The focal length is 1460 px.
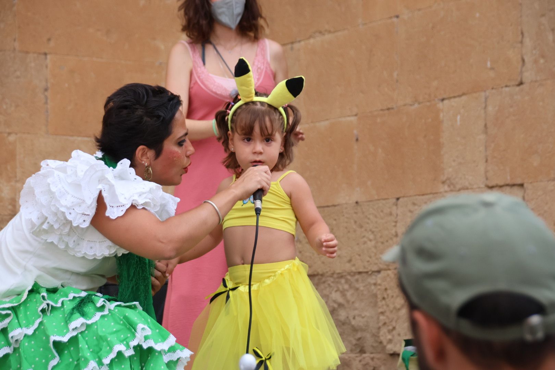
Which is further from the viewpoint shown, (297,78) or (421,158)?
(421,158)

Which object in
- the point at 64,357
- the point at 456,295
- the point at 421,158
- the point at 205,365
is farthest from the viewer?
the point at 421,158

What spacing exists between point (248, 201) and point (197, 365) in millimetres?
696

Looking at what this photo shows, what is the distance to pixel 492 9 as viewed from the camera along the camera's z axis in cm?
768

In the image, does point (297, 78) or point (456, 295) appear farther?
point (297, 78)

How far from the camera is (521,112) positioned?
293 inches

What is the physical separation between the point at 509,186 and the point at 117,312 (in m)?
3.45

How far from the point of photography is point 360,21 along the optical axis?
8773mm

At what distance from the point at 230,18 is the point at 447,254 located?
210 inches

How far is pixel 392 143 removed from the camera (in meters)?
8.32

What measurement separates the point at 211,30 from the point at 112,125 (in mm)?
2223

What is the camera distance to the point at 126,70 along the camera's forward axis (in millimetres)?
9641

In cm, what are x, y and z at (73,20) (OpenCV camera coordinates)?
(-131, -106, 938)

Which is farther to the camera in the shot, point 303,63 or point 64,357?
point 303,63

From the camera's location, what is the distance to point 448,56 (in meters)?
7.98

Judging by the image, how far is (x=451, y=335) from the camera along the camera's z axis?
189 centimetres

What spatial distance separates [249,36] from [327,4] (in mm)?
1973

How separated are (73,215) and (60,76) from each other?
506 cm

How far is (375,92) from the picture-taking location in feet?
28.0

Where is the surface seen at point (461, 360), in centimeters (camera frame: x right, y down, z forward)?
(24, 23, 189)

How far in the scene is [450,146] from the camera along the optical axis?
25.9 ft

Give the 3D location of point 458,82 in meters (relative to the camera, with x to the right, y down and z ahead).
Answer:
(0.98, -0.55, 7.90)

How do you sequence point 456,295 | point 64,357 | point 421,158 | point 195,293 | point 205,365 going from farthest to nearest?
point 421,158
point 195,293
point 205,365
point 64,357
point 456,295
